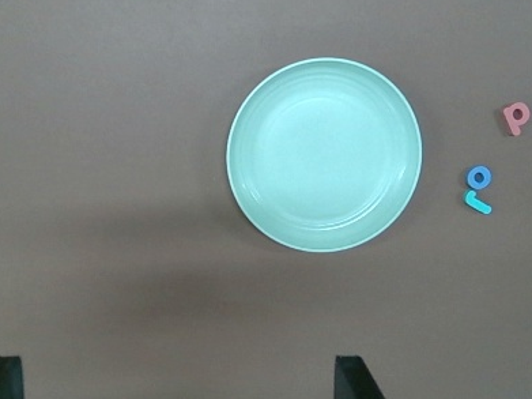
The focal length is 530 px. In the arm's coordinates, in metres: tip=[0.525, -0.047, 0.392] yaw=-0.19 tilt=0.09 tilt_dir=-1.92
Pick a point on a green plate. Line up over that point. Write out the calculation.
Green plate: at (325, 138)
Spot straight below the gripper: (209, 160)
Gap right in the picture ≈ 0.122 m
Gap up in the picture ≈ 0.021 m
Picture right, in the arm's axes = (cos(yaw), sin(yaw)) = (cos(-0.19), sin(-0.19)) = (0.982, -0.189)
Picture up, in the arm's axes = (-sin(yaw), cos(yaw)) = (0.189, 0.982)
Move = gap right × picture right + gap up × picture up = 0.122 × (0.982, -0.189) + 0.021 × (0.189, 0.982) = (0.124, -0.002) m
New position = tip + move = (0.525, -0.047) + (0.124, -0.002) = (0.649, -0.049) m
Distance to move = √(0.124² + (-0.002)²) = 0.124 m
Lined up before the move (within 0.02 m)? 0.124 ≥ 0.02, so no
